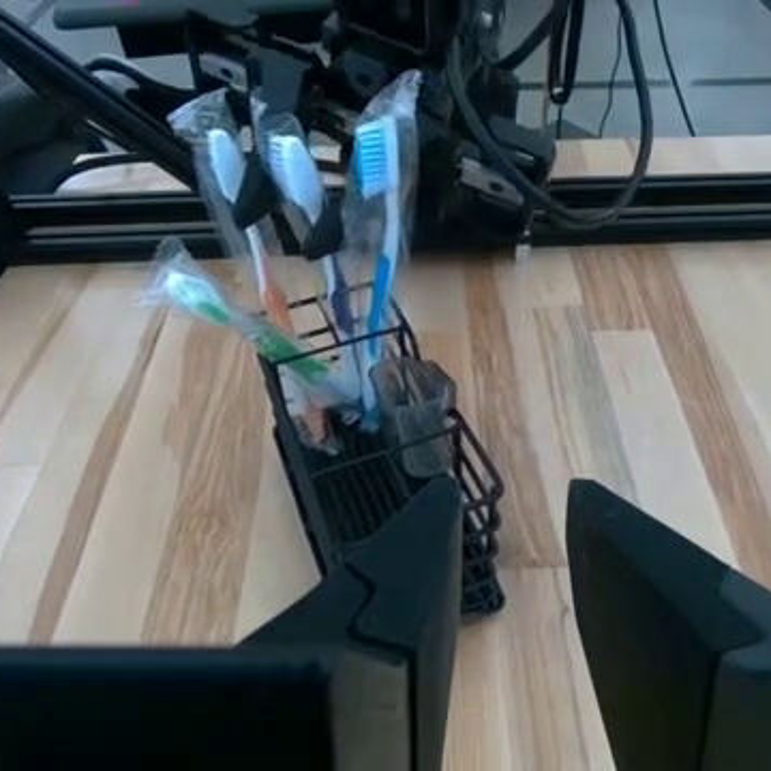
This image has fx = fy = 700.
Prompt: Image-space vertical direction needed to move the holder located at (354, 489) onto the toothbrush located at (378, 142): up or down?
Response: up

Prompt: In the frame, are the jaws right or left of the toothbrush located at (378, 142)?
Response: right

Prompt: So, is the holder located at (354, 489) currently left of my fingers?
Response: Yes

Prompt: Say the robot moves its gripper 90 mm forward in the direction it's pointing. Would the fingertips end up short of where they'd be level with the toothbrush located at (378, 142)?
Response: Yes

